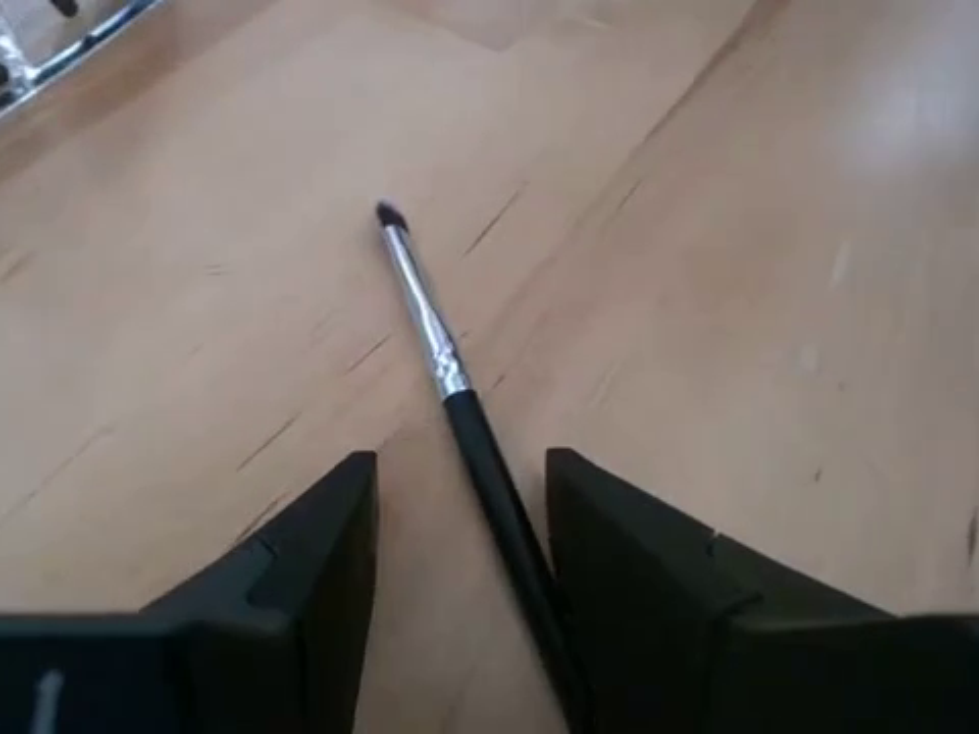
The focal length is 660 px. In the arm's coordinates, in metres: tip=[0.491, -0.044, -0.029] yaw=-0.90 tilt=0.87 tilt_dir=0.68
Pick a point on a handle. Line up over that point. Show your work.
Handle: pixel (504, 520)
Going straight down, the gripper lands at: (466, 488)
Error right in the picture ≈ 0.006 m
Error up in the picture ≈ -0.006 m
Picture right, in the arm's axes = (cos(yaw), sin(yaw)) = (cos(-0.90), sin(-0.90)) = (0.622, -0.783)
Picture up, in the arm's axes = (-sin(yaw), cos(yaw)) = (0.783, 0.622)
Move = error right · picture right + error up · picture up = 0.006 · (0.622, -0.783) + (-0.006) · (0.783, 0.622) = (-0.001, -0.008) m
Goal = tip + move = (0.491, -0.044) + (-0.001, -0.008) = (0.490, -0.052) m
Distance to move = √((-0.001)² + (-0.008)²) = 0.008 m
Lined up to begin with (within 0.02 m)? 0.008 < 0.02, so yes
